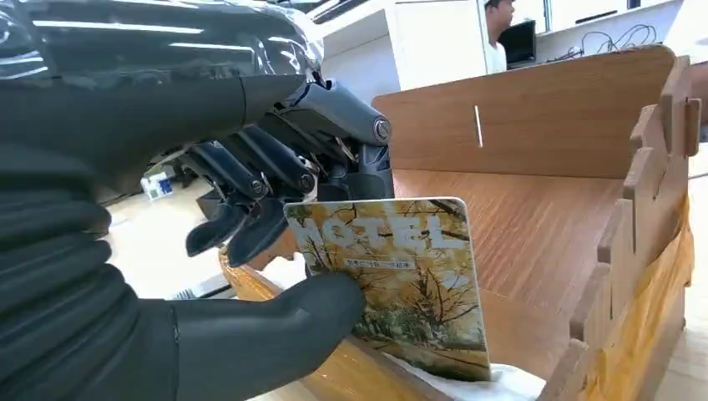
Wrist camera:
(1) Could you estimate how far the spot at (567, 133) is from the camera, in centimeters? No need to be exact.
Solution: 18 centimeters
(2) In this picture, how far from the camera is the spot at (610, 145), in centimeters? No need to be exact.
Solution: 17 centimeters
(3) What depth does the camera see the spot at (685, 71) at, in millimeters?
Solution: 133 millimeters
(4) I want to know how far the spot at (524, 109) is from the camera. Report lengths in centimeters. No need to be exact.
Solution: 19 centimeters
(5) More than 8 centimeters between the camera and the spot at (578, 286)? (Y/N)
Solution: Y
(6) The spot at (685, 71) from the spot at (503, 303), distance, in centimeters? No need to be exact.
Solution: 11 centimeters
